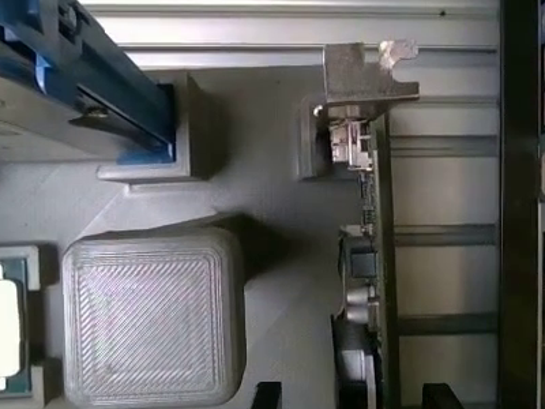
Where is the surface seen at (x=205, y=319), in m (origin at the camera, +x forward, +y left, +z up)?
(0.086, 0.011, -0.018)

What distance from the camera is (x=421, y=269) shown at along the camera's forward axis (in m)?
0.230

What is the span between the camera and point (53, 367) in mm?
224

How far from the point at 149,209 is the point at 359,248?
0.334 feet

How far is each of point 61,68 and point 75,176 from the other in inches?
5.32

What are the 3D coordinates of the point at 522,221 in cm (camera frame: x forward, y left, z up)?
(21.2, -10.2, -0.7)

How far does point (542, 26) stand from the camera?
0.677 ft

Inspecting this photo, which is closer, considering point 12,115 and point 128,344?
point 128,344

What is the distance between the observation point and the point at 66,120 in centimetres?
13.7

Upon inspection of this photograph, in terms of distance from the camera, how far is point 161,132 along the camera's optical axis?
17.8cm

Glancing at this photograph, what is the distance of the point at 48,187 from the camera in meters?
0.227

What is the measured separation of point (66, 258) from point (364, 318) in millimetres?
96

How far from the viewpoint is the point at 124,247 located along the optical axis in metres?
0.087

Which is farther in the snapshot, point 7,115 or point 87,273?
point 7,115

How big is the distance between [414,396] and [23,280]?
6.57 inches

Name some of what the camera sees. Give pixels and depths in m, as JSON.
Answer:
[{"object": "grey plastic holder tray", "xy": [273, 173], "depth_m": 0.226}]

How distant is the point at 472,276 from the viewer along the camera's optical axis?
0.229 meters

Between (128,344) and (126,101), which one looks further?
(126,101)
